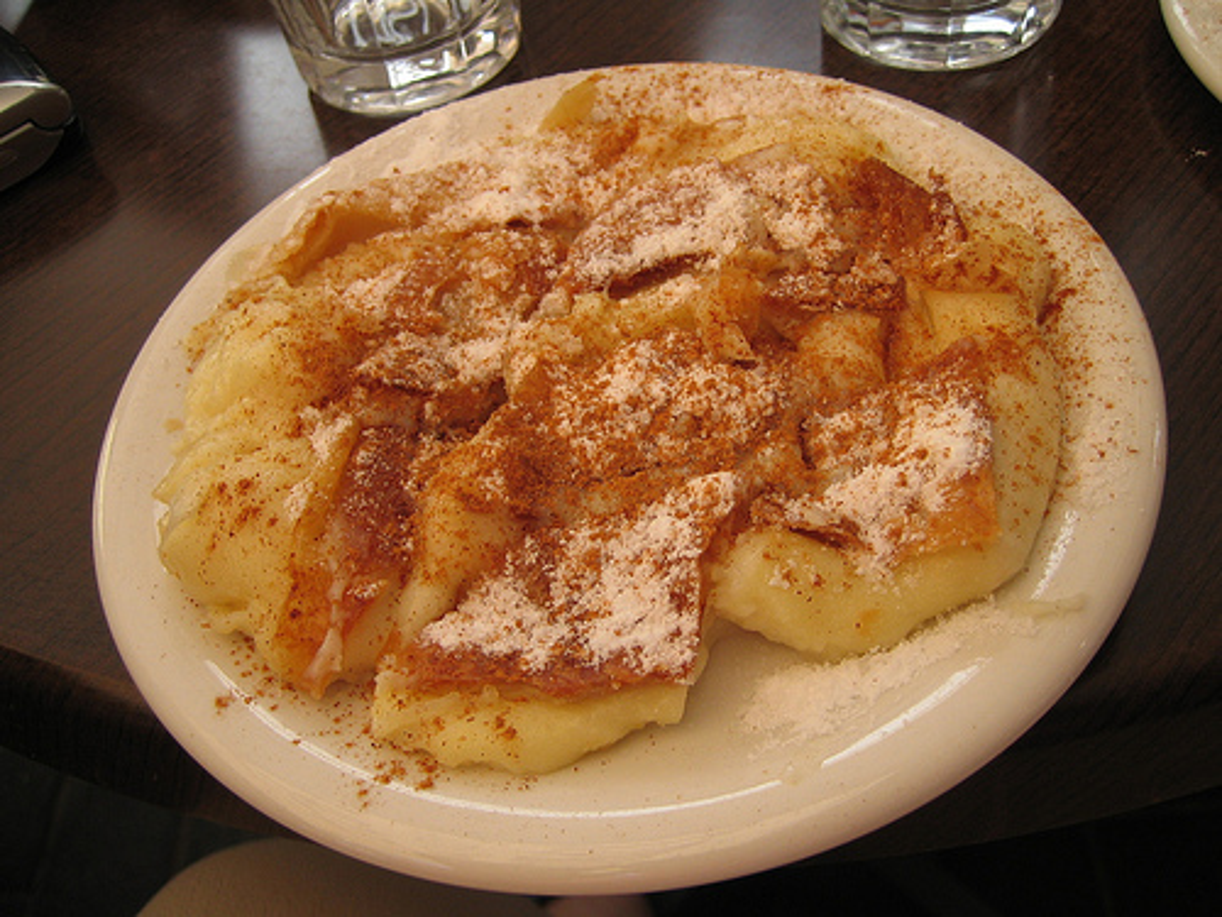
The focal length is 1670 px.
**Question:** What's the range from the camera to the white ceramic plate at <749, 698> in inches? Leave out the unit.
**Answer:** 14.7

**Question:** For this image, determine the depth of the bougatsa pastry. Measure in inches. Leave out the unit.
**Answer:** 15.7

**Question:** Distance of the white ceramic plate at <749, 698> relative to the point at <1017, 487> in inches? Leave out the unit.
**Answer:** 3.0

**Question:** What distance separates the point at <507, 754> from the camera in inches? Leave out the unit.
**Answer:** 14.2

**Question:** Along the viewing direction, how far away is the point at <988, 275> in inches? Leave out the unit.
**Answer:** 16.5

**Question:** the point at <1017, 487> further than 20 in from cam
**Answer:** Nope

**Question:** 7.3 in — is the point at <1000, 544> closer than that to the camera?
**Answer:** Nope

